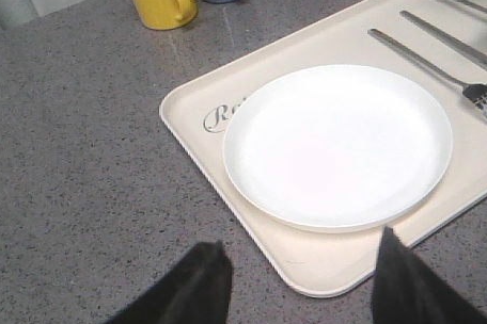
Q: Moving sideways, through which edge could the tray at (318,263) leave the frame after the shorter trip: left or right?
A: right
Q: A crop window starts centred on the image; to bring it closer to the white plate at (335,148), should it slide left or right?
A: right
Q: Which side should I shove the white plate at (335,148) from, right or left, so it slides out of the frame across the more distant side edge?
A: right
